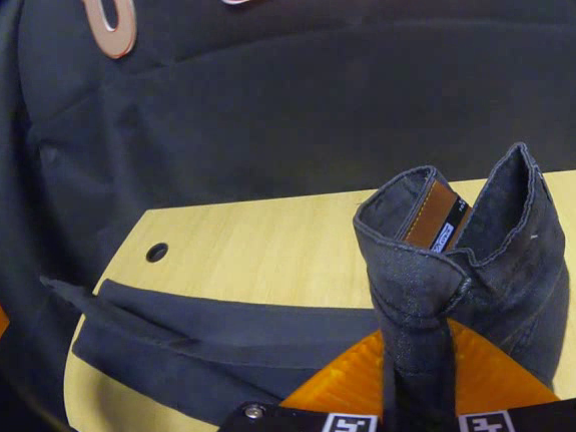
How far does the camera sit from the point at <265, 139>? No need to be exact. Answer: 56 centimetres from the camera.
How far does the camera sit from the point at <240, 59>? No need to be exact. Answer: 45 centimetres from the camera.
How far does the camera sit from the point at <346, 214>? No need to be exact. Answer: 53 centimetres from the camera.
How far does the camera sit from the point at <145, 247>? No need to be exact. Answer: 67 centimetres from the camera.
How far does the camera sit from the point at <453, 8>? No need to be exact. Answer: 29 centimetres from the camera.
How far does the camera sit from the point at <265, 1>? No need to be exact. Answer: 37 centimetres from the camera.
